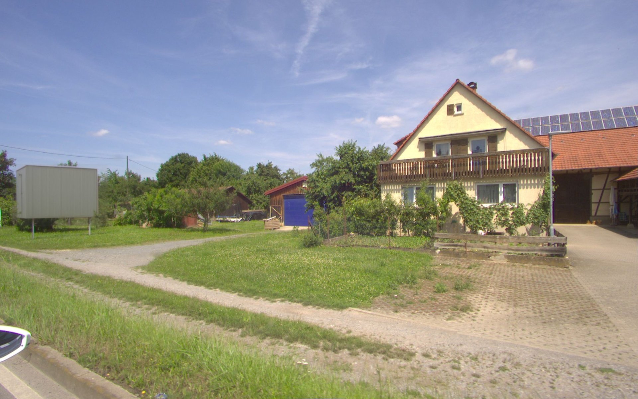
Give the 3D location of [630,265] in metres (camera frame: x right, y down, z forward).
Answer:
(10.65, 1.96, 11.16)

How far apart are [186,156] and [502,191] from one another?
2472 inches

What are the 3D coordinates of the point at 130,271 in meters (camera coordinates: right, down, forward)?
(-5.69, 1.91, 9.84)

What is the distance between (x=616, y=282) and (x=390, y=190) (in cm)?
1270

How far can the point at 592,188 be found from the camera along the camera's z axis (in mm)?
27899

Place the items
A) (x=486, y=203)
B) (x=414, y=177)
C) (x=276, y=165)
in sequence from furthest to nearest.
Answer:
(x=276, y=165), (x=414, y=177), (x=486, y=203)

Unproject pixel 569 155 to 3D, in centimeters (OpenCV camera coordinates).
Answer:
(2174, -418, 2841)

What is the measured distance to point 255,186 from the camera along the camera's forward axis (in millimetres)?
51980

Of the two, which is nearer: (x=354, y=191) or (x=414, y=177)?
(x=414, y=177)

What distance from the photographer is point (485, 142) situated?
65.4 feet

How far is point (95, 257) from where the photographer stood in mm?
13130

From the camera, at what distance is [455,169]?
60.3 feet

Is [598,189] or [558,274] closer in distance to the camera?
[558,274]

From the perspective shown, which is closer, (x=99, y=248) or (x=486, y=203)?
(x=99, y=248)

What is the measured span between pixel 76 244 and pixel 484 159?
22210 mm

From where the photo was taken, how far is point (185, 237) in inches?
868

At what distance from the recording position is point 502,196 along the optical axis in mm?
17588

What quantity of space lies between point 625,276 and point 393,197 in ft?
40.3

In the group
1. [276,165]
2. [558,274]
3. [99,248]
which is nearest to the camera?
[558,274]

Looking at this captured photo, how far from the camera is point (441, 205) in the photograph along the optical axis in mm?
18111

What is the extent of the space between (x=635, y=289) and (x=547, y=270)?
2294mm

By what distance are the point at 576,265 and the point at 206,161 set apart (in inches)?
2376

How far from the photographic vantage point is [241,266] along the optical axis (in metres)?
10.0
